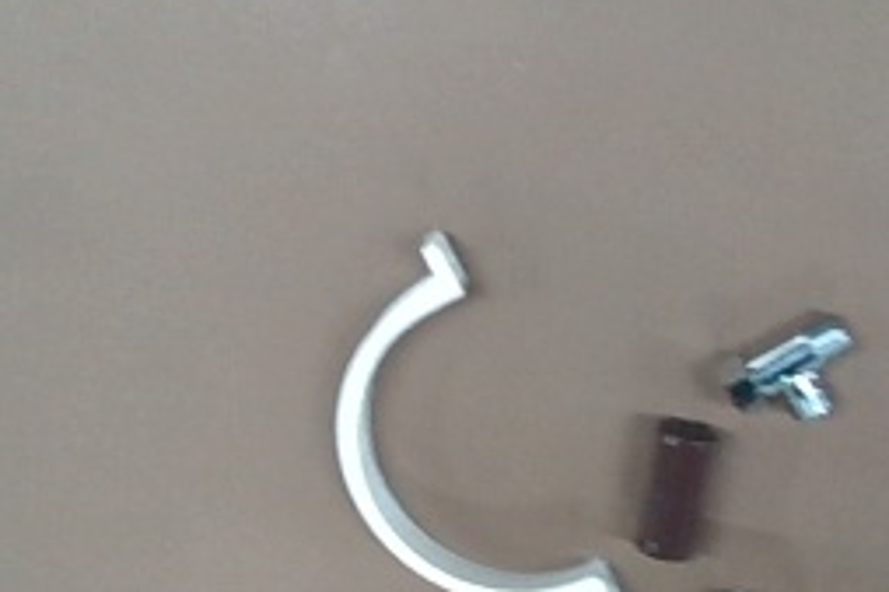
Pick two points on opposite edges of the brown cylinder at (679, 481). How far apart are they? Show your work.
Real size ≈ 6.3 cm
Opposite edges: (666, 557), (690, 423)
Apparent size = √((690 − 666)² + (557 − 423)²) = 136 px
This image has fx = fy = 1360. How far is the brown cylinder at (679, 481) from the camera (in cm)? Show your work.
Depth = focal length × real size / apparent size = 1360 × 6.3 / 136 = 63.0 cm
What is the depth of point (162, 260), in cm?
63.2
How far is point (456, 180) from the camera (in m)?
0.610
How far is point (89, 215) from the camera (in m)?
0.629
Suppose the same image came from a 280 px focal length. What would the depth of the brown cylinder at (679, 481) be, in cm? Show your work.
Depth = focal length × real size / apparent size = 280 × 6.3 / 136 = 13.0 cm
